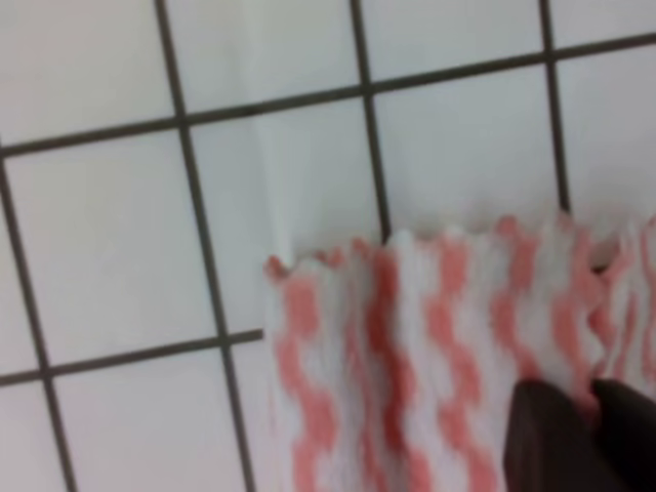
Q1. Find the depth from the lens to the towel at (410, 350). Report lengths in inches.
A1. 5.4 in from the camera.

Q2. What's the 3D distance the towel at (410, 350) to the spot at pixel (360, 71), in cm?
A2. roughly 6.1 cm

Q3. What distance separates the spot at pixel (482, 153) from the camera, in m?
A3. It's roughly 0.136 m from the lens.

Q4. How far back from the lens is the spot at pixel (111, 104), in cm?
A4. I'd estimate 13.2 cm.

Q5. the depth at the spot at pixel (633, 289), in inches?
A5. Its depth is about 5.5 in.

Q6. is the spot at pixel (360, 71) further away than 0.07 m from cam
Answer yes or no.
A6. Yes.

